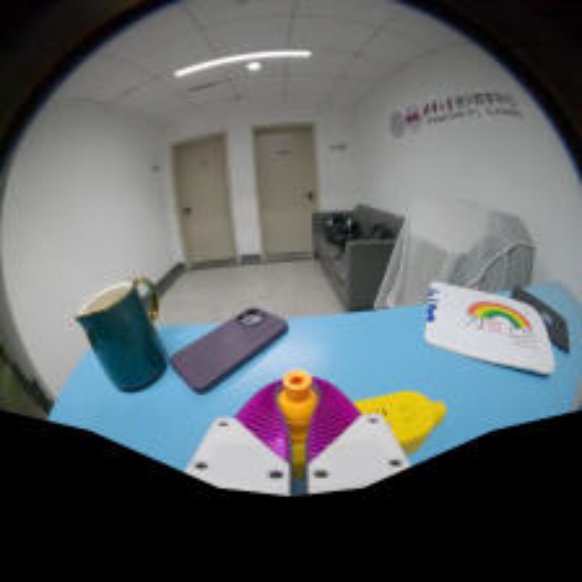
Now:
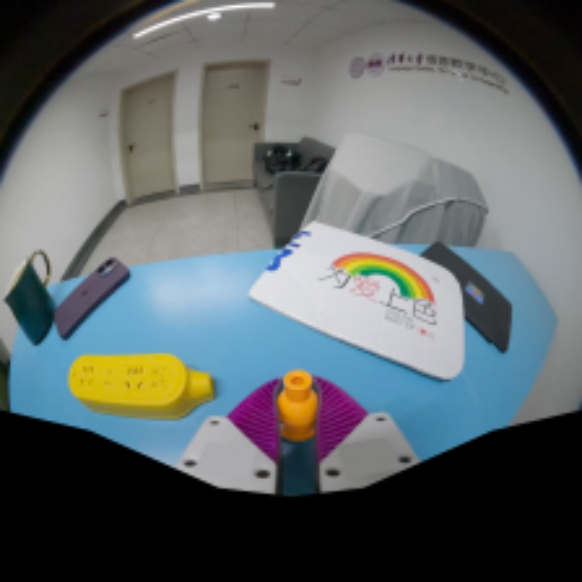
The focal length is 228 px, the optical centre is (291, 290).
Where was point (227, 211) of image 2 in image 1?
[292, 282]
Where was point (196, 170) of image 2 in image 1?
[256, 239]
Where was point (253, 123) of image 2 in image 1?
[307, 192]
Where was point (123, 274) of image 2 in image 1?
[281, 325]
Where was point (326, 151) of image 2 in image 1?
[383, 218]
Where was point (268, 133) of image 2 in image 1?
[324, 203]
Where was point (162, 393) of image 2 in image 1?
[419, 426]
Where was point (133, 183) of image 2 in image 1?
[192, 247]
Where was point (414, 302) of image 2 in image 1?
[522, 330]
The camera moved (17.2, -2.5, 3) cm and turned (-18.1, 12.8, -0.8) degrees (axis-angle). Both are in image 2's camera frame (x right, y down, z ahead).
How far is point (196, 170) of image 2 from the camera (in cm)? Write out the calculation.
Same point in image 1: (256, 239)
Lens distortion: too large to triangulate
Depth by eye ≈ 275.1 cm
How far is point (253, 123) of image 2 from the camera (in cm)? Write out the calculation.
Same point in image 1: (307, 192)
Lens distortion: too large to triangulate
Depth by eye ≈ 257.3 cm
